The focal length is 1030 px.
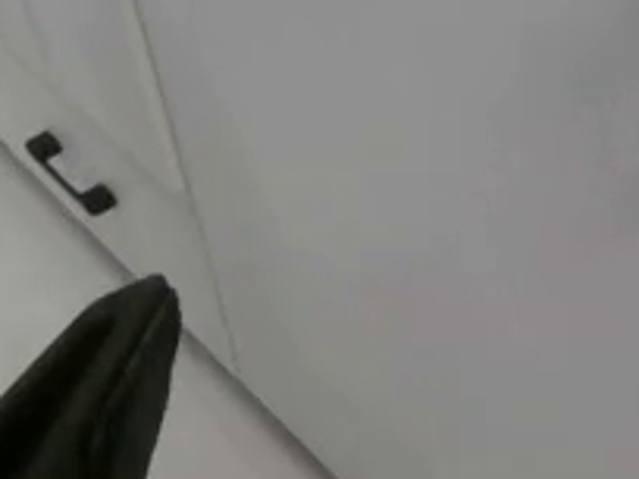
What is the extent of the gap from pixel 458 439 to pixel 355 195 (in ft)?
0.459

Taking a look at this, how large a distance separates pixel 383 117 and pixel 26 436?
0.307 metres

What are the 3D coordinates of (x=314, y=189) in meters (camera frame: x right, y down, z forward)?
(-0.001, -0.022, 0.490)

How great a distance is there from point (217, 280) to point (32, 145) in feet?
0.758

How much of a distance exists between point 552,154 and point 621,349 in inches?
2.92

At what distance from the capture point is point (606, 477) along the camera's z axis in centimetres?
39.6

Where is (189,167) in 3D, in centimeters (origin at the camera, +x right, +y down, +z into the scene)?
(-7.3, -4.0, 62.6)

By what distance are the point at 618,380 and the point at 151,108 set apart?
1.134 feet

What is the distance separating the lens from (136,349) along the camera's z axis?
0.113m

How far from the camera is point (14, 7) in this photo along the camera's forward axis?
0.721 metres

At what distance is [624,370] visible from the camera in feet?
1.129

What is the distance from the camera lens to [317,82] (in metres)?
0.428

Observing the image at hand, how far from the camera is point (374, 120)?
40.4 centimetres

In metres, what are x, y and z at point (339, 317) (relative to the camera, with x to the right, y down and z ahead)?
(0.012, 0.043, 0.555)

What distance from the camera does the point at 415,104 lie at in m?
0.373

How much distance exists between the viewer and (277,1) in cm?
42.2

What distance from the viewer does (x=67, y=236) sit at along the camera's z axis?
1.042m

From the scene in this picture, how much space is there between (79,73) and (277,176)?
219 mm
